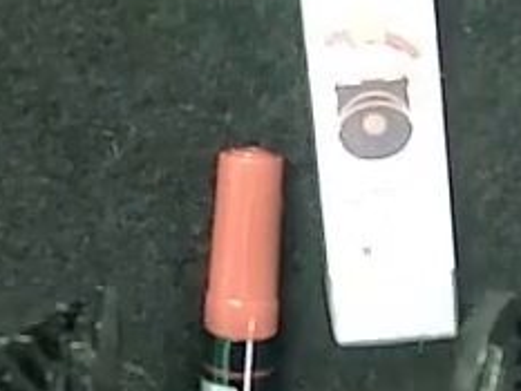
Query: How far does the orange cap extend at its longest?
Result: approximately 2.8cm
